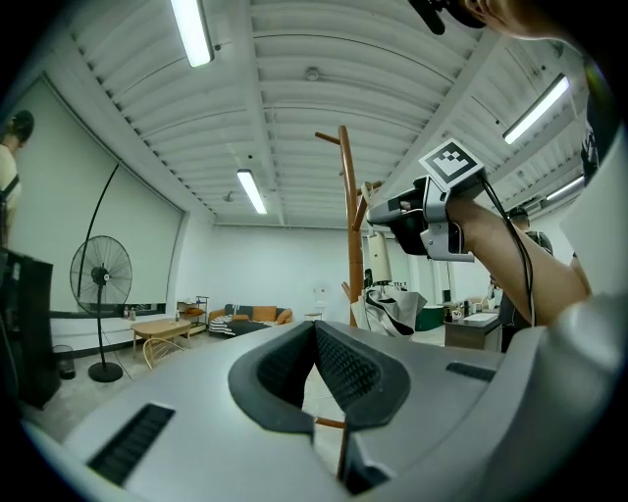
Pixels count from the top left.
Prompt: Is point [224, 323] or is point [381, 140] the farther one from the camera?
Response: Point [224, 323] is the more distant one.

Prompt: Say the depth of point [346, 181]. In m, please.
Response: I'd estimate 0.55 m.

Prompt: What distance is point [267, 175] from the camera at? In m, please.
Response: The depth is 2.91 m.

